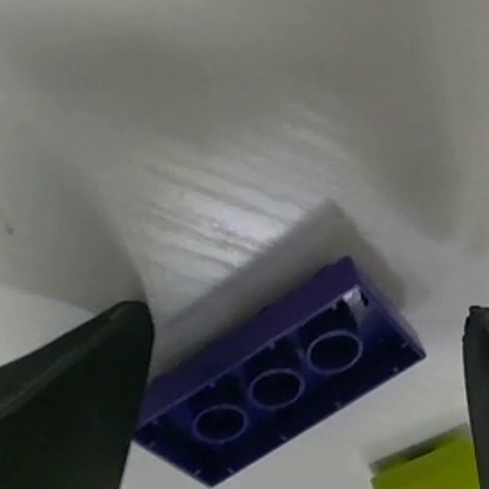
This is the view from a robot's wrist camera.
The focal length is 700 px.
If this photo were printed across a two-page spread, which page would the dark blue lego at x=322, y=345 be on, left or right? right
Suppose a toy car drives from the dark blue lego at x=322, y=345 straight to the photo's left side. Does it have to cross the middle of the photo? yes
